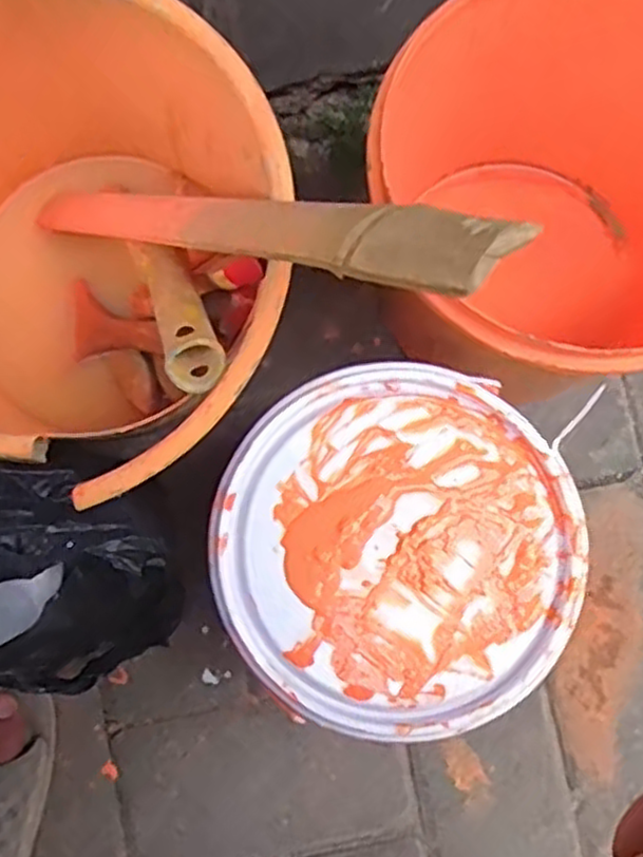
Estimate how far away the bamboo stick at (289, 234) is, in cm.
37.6
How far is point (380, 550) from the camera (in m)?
0.360
